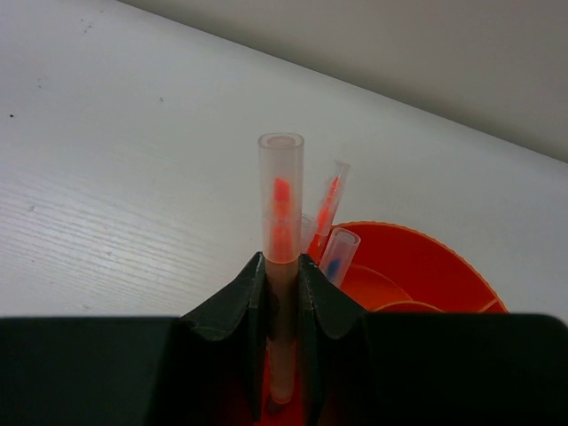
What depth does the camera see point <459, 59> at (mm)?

299 millimetres

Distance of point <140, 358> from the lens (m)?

0.032 metres

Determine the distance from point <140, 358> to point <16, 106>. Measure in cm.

32.8 centimetres

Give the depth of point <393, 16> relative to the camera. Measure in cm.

28.2 centimetres

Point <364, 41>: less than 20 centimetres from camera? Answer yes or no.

No

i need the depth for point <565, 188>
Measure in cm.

34.2 centimetres

